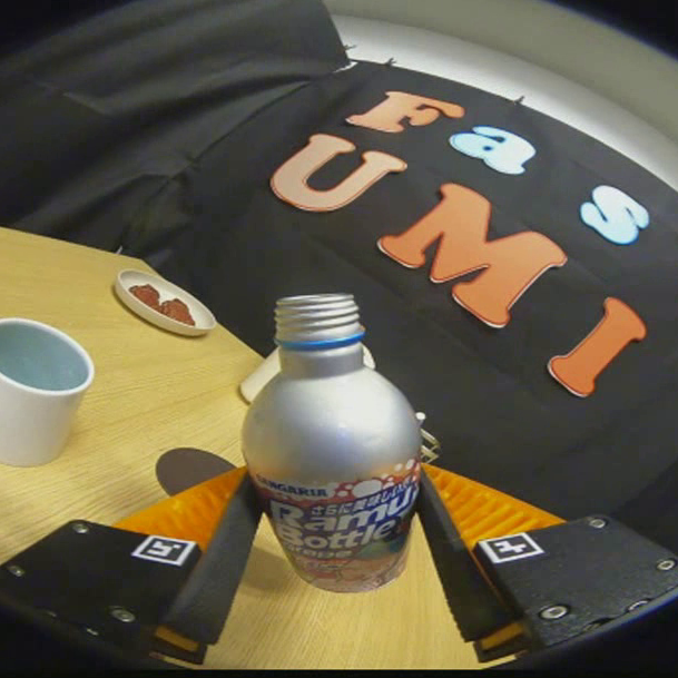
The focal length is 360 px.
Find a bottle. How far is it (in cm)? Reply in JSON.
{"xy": [332, 452], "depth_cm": 10.1}
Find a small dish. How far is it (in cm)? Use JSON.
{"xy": [165, 302], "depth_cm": 55.5}
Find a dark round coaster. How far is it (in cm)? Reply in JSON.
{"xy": [190, 469], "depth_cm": 28.6}
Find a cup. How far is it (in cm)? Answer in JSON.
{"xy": [23, 391], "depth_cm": 11.3}
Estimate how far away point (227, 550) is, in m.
0.087
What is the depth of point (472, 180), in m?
0.674
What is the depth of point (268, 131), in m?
0.744
